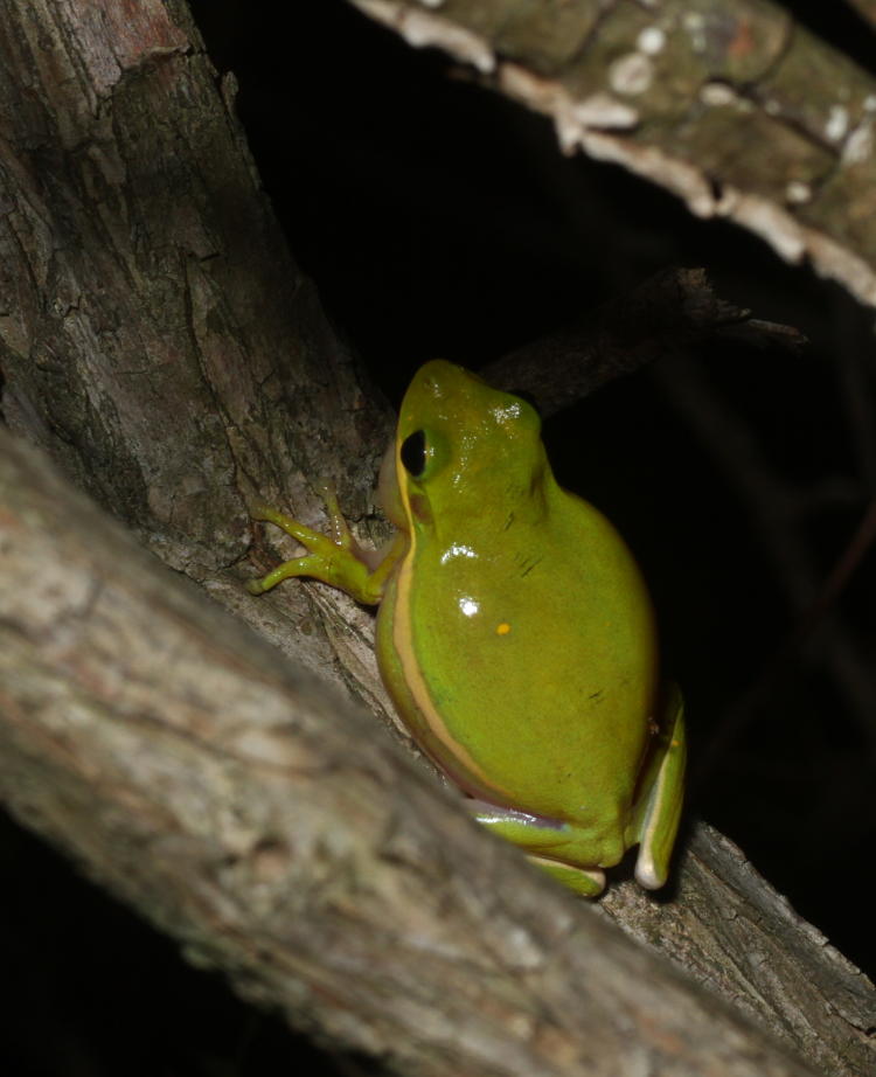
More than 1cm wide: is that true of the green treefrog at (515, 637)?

yes

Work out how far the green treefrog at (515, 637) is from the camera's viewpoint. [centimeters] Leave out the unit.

16.6

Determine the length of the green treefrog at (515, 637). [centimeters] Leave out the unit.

5.2

